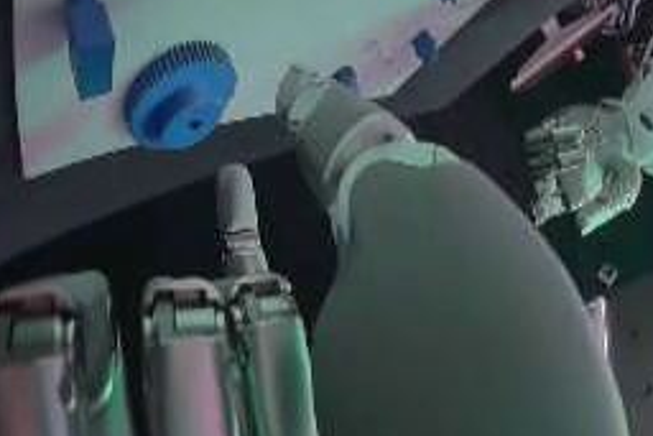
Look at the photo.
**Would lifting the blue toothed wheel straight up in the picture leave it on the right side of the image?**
no

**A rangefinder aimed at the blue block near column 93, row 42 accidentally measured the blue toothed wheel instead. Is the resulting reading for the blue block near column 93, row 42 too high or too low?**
too high

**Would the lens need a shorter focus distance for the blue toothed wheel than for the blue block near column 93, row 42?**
no

